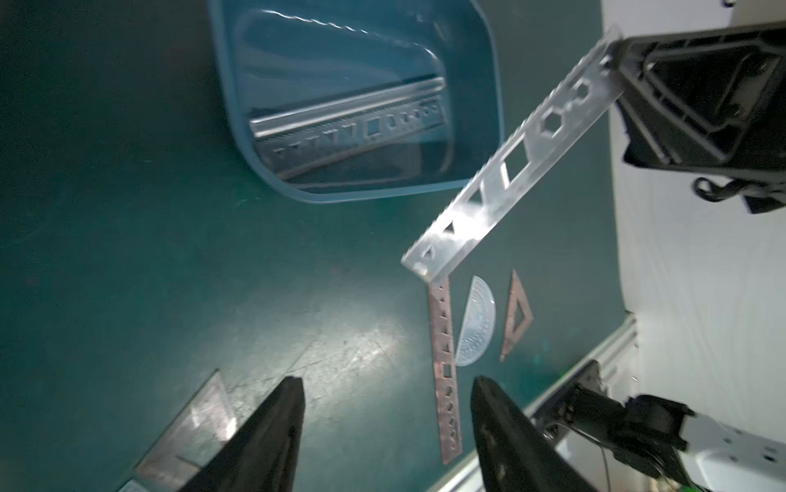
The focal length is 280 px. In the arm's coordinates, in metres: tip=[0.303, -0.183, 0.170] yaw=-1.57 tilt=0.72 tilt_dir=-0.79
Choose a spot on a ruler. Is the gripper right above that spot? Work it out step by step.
Ruler: at (440, 320)
Going straight down, the gripper lands at: (288, 307)
Error right in the image ≈ 0.170 m
Error up in the image ≈ -0.034 m
Image right, in the arm's axes = (cos(yaw), sin(yaw)) = (cos(-1.57), sin(-1.57)) = (0.001, -1.000)
Image up, in the arm's axes = (-sin(yaw), cos(yaw)) = (1.000, 0.001)
Move = error right × image right + error up × image up = 0.170 × (0.001, -1.000) + (-0.034) × (1.000, 0.001) = (-0.034, -0.170) m
Goal = tip + move = (0.303, -0.183) + (-0.034, -0.170) = (0.269, -0.353) m
Distance to move = √((-0.034)² + (-0.170)²) = 0.173 m
Lined up (within 0.02 m)? 0.173 ≥ 0.02, so no
